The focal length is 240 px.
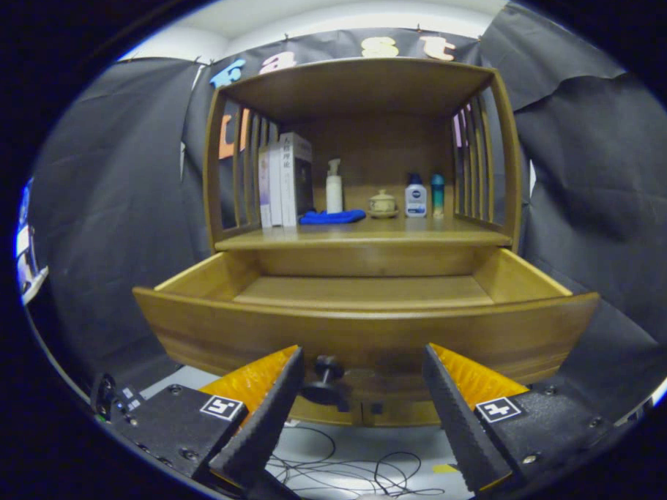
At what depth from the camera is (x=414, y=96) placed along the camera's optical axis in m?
0.433

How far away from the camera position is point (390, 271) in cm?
45.2

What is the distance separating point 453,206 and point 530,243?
49.2 cm

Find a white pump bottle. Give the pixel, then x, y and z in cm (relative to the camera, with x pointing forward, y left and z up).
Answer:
[334, 187], at (63.3, 0.2, 19.9)

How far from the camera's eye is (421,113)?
1.762ft

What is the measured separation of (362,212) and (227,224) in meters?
0.734

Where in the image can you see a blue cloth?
[332,217]

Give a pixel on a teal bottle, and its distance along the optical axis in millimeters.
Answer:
[437, 195], 604 millimeters

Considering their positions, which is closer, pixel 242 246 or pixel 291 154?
pixel 242 246

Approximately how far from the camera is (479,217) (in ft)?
1.424

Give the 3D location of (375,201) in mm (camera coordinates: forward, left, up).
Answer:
(595, -108, 145)

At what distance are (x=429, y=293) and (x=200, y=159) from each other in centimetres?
120.9

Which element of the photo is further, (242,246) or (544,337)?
(242,246)

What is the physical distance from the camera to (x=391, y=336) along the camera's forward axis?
5.27 inches

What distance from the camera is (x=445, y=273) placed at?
1.415 feet

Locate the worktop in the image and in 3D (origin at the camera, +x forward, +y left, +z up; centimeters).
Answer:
[363,236], at (37.1, -4.7, 2.5)

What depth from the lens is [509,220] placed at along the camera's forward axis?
29.9 cm

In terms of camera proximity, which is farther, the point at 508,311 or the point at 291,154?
the point at 291,154

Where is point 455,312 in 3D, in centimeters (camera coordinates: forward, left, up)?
(12.3, -7.2, -4.3)

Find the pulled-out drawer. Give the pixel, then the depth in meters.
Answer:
(363, 334), 0.137 meters

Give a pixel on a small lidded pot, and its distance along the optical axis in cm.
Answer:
[382, 203], 59.1 cm

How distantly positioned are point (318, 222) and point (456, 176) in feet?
1.332

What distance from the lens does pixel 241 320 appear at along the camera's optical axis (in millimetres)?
155
